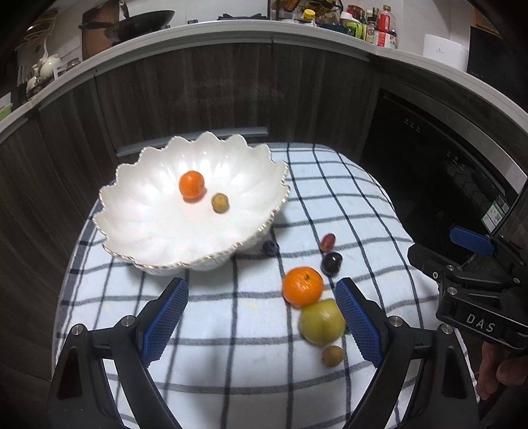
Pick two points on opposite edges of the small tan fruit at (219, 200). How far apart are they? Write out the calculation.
True size ≈ 3.0 cm
Edge pixels: (218, 193), (222, 213)
Size in pixels = √((222 − 218)² + (213 − 193)²) = 20 px
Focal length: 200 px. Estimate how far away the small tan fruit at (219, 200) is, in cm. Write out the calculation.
Distance from the camera = focal length × true size / size in pixels = 200 × 3.0 / 20 = 30.0 cm
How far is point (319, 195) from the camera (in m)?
0.339
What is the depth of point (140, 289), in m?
0.213
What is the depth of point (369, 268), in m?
0.240
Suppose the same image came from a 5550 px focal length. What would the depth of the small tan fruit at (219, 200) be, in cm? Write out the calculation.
Distance from the camera = focal length × true size / size in pixels = 5550 × 3.0 / 20 = 832.5 cm
